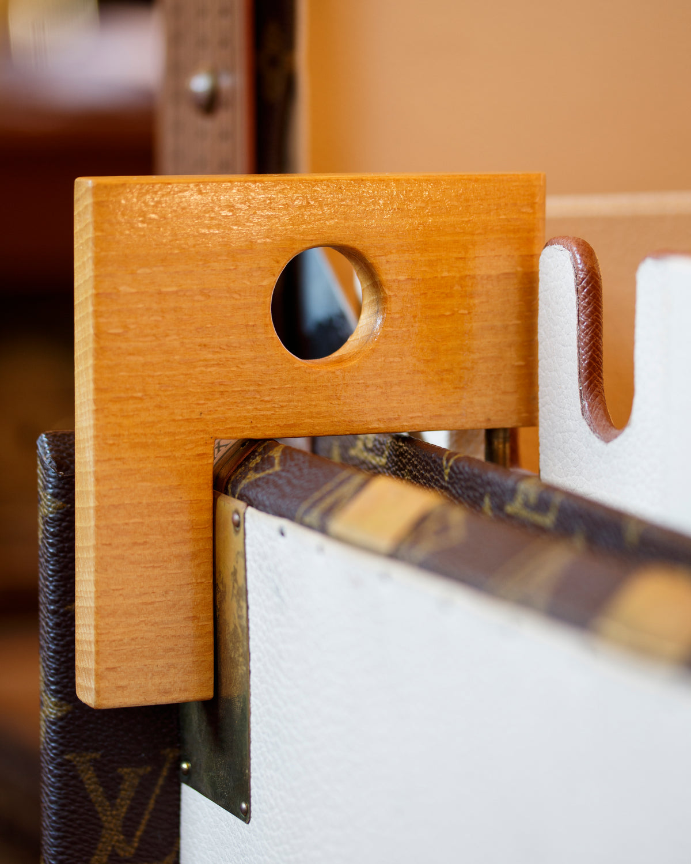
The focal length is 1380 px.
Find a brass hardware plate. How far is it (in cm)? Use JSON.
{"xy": [232, 678], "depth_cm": 29.7}
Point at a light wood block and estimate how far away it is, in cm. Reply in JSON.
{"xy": [243, 378], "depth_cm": 29.8}
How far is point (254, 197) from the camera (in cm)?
29.6
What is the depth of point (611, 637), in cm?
21.2
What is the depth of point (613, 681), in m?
0.21
